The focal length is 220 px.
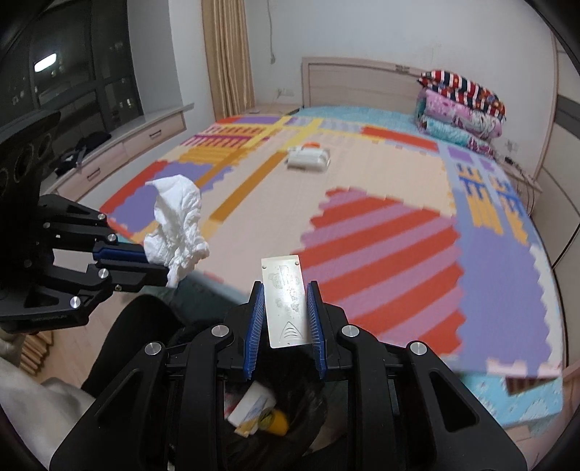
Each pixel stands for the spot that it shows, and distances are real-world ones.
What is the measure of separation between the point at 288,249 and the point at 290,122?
409 mm

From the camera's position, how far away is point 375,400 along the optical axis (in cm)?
4.7

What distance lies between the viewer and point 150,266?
12.3 centimetres

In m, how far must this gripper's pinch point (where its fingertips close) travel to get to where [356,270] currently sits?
0.10

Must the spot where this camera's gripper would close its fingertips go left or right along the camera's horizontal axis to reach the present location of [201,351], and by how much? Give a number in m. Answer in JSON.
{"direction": "left", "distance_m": 0.031}

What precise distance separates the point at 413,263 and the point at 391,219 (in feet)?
0.22

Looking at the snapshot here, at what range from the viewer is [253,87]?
199.6 cm

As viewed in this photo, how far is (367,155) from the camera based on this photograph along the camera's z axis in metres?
0.36

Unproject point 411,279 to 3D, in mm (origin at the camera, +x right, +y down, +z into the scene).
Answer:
(116, 41, 186)

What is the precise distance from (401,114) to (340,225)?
1.88 metres

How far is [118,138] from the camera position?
3.445 ft

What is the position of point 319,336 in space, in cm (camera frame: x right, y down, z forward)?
(1.2, 3.8, 8.0)

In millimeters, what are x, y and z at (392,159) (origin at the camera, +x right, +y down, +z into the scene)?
(183, -137, 347)

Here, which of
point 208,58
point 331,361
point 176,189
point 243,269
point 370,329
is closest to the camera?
point 331,361

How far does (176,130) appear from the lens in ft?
4.78

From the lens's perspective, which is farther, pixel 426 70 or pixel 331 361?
pixel 426 70

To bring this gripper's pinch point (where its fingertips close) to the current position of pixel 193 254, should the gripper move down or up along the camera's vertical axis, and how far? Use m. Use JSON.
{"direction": "up", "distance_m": 0.026}

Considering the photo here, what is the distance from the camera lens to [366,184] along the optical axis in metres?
0.30

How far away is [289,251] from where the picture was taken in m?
0.23

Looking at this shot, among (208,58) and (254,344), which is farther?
(208,58)

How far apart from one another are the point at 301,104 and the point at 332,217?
212.2cm

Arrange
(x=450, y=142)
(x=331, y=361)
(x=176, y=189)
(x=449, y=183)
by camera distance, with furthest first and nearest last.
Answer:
(x=450, y=142), (x=449, y=183), (x=176, y=189), (x=331, y=361)

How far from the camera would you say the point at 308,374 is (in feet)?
0.76

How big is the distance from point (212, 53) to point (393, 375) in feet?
6.94

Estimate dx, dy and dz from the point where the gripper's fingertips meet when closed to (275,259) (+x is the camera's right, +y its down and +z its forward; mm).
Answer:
(-10, -22, 8)

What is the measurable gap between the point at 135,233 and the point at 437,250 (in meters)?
0.39

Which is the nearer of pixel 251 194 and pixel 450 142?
pixel 251 194
